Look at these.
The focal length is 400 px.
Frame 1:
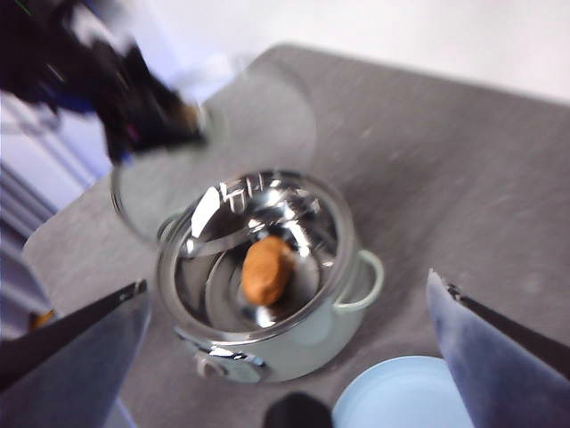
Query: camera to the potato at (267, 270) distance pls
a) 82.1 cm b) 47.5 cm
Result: b
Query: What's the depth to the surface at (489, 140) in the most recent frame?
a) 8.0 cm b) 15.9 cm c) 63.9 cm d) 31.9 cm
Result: c
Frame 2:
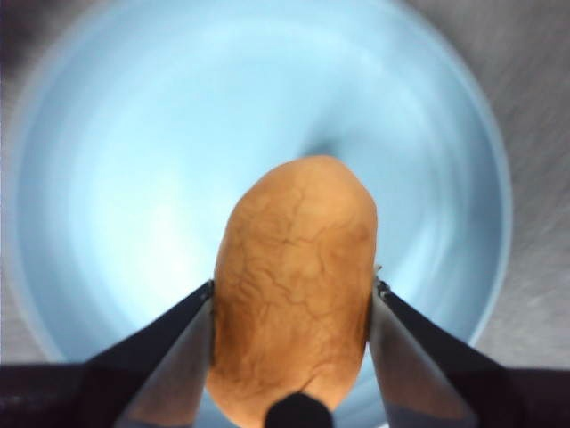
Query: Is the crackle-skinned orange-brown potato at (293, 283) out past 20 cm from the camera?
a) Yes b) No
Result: b
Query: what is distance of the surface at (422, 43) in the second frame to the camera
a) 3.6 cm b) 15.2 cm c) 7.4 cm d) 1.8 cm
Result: b
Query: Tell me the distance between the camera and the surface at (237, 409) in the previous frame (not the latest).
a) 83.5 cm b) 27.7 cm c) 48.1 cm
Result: c
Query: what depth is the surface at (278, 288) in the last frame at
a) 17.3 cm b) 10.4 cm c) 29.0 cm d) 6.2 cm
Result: b
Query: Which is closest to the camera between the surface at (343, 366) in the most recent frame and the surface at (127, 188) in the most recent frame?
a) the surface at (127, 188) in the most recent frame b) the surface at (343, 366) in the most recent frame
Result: b
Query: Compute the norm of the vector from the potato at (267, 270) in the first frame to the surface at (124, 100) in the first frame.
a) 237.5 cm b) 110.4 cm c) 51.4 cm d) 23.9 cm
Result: d
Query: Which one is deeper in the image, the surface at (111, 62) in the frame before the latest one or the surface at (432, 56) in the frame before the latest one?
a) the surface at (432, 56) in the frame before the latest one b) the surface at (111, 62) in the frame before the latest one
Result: a
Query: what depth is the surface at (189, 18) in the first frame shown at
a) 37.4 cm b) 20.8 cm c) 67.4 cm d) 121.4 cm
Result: d
